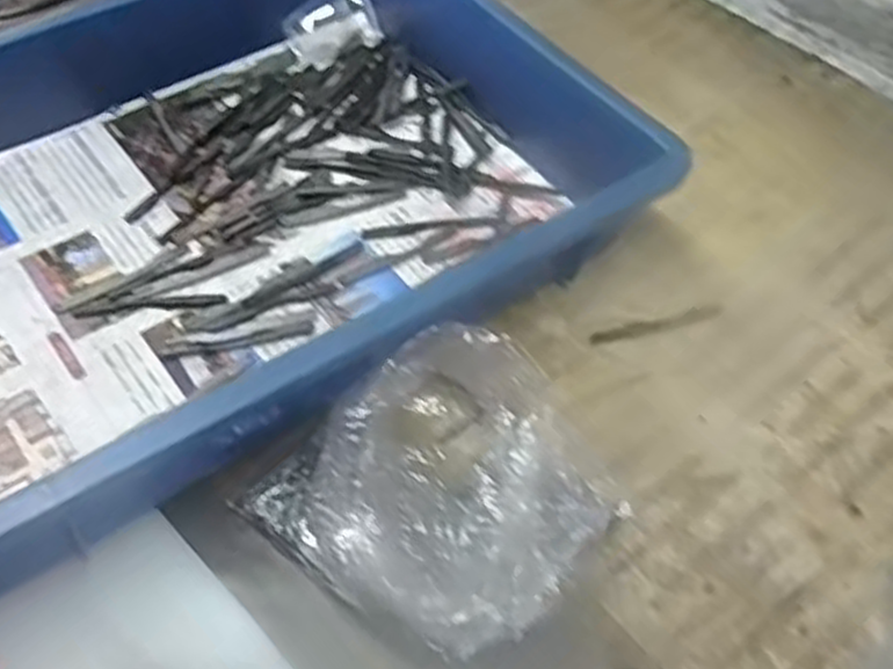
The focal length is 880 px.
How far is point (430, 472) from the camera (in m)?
0.381
